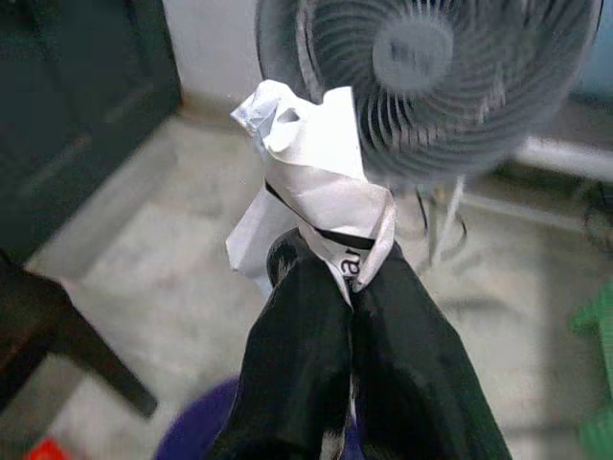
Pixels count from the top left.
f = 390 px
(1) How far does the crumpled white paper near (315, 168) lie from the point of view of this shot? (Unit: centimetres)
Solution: Depth: 6.6 cm.
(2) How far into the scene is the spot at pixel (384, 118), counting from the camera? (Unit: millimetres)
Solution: Roughly 334 mm.
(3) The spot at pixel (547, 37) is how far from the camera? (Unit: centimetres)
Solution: That's 27.5 cm.
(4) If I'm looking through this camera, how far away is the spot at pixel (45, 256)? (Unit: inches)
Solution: The spot at pixel (45, 256) sits about 36.7 in away.
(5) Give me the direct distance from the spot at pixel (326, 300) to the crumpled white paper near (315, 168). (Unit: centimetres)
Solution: Approximately 2.2 cm.
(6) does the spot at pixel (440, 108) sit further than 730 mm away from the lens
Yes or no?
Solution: no
